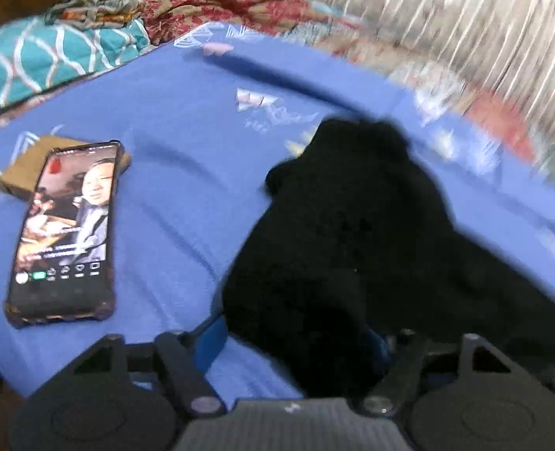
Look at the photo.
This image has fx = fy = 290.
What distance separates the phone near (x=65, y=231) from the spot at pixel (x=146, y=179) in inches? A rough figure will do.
3 inches
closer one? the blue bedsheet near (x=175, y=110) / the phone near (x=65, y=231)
the phone
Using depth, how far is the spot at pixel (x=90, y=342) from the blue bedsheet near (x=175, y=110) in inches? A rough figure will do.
11 inches
